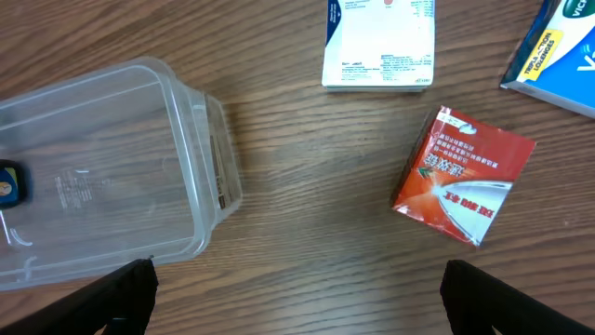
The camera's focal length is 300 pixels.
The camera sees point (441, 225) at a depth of 22.6 centimeters.
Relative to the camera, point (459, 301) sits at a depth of 8.3 centimeters.
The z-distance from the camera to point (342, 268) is 27.7 centimeters.
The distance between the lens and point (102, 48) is 30.7 centimeters.
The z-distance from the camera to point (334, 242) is 27.7 centimeters.
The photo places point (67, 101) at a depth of 21.8 centimeters.
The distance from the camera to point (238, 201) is 26.4 centimeters.
